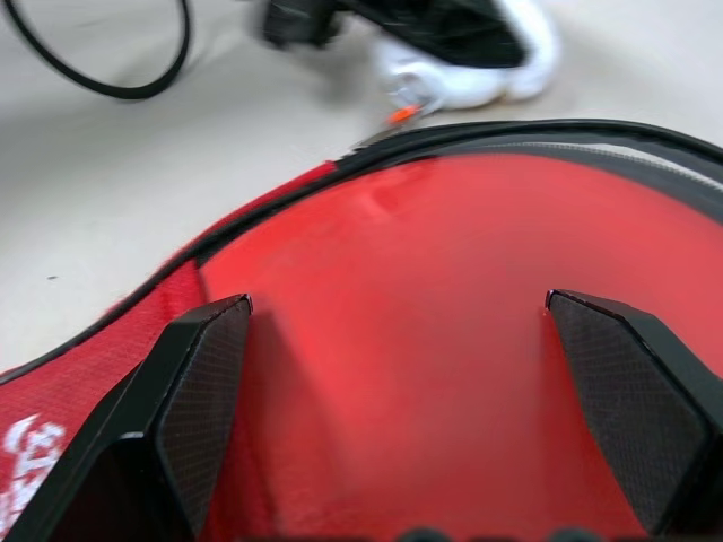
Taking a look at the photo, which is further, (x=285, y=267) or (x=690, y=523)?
(x=285, y=267)

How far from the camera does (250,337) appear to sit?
0.344ft

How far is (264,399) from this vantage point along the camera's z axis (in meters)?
0.096

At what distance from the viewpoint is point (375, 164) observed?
0.137 metres

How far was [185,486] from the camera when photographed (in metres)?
0.066

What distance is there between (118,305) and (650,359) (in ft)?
0.399

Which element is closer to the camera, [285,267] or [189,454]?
[189,454]

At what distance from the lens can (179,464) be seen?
0.065 meters

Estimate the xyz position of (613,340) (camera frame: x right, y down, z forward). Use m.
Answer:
(0.045, 0.012, 0.077)

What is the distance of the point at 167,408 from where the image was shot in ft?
0.207

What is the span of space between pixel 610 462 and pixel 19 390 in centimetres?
12.9

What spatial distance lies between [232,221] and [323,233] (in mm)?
27

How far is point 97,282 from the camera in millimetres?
139

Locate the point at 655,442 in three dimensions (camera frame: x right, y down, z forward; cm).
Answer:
(4.6, 2.6, 6.7)

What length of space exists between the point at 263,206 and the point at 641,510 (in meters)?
0.109

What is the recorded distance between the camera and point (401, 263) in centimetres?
11.3

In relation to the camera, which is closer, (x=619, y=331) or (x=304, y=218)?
(x=619, y=331)

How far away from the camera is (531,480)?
0.276 feet

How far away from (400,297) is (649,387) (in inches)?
2.14

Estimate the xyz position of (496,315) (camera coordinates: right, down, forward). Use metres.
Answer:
(0.033, 0.010, 0.105)

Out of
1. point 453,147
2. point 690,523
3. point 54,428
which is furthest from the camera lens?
point 453,147

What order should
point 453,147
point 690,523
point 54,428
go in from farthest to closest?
point 453,147, point 54,428, point 690,523

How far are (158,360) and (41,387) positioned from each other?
2.34 inches
